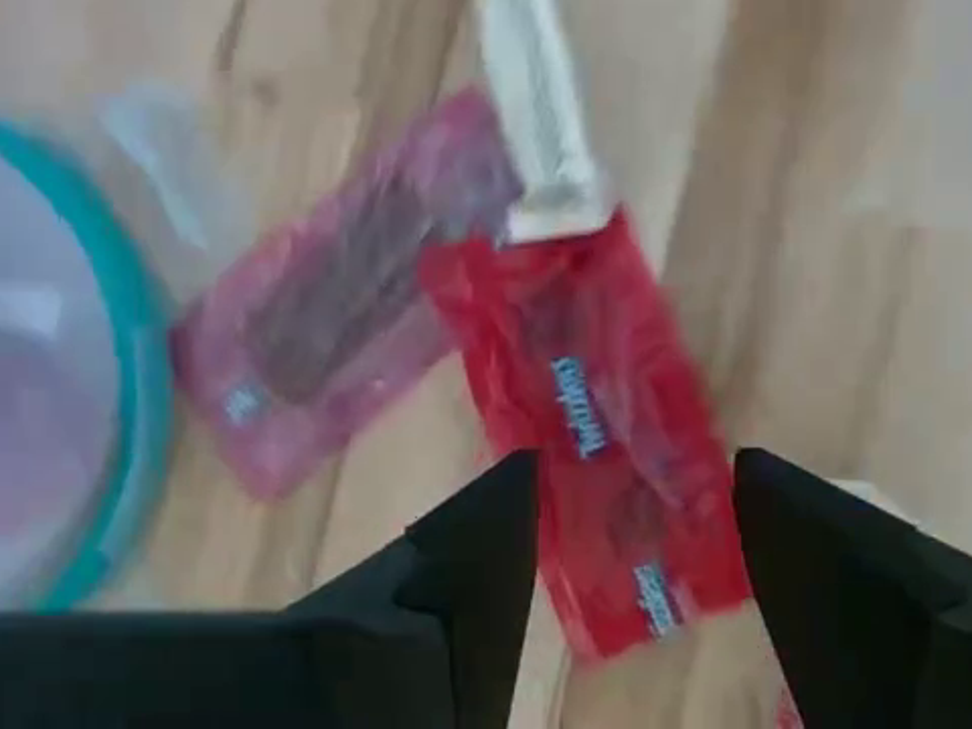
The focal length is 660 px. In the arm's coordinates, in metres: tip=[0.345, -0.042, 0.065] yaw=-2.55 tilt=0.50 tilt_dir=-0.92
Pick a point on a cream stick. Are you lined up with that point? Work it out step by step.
Cream stick: at (535, 112)
Spot straight below the gripper: (635, 479)
Error right in the image: about -0.024 m
Error up in the image: about 0.088 m
Image right, in the arm's axes = (cos(yaw), sin(yaw)) = (cos(-2.55), sin(-2.55)) = (-0.830, -0.558)
Image up, in the arm's axes = (-sin(yaw), cos(yaw)) = (0.558, -0.830)
Move = error right * image right + error up * image up = -0.024 * (-0.830, -0.558) + 0.088 * (0.558, -0.830) = (0.069, -0.060) m
Goal = tip + move = (0.345, -0.042) + (0.069, -0.060) = (0.414, -0.102) m
Distance to move = sqrt(0.069^2 + (-0.060)^2) = 0.091 m
Lined up (within 0.02 m)? 0.091 >= 0.02, so no
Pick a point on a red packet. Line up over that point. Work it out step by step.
Red packet: at (590, 446)
Spot straight below the gripper: (635, 479)
Error right in the image: about -0.012 m
Error up in the image: about 0.008 m
Image right, in the arm's axes = (cos(yaw), sin(yaw)) = (cos(-2.55), sin(-2.55)) = (-0.830, -0.558)
Image up, in the arm's axes = (-sin(yaw), cos(yaw)) = (0.558, -0.830)
Move = error right * image right + error up * image up = -0.012 * (-0.830, -0.558) + 0.008 * (0.558, -0.830) = (0.014, 0.000) m
Goal = tip + move = (0.345, -0.042) + (0.014, 0.000) = (0.359, -0.042) m
Distance to move = sqrt(0.014^2 + 0.000^2) = 0.014 m
Lined up before moving (within 0.02 m)? 0.014 < 0.02, so yes
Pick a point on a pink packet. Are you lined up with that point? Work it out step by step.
Pink packet: at (327, 322)
Spot straight below the gripper: (635, 479)
Error right in the image: about -0.078 m
Error up in the image: about 0.039 m
Image right, in the arm's axes = (cos(yaw), sin(yaw)) = (cos(-2.55), sin(-2.55)) = (-0.830, -0.558)
Image up, in the arm's axes = (-sin(yaw), cos(yaw)) = (0.558, -0.830)
Move = error right * image right + error up * image up = -0.078 * (-0.830, -0.558) + 0.039 * (0.558, -0.830) = (0.087, 0.011) m
Goal = tip + move = (0.345, -0.042) + (0.087, 0.011) = (0.432, -0.031) m
Distance to move = sqrt(0.087^2 + 0.011^2) = 0.088 m
Lined up (within 0.02 m)? 0.088 >= 0.02, so no
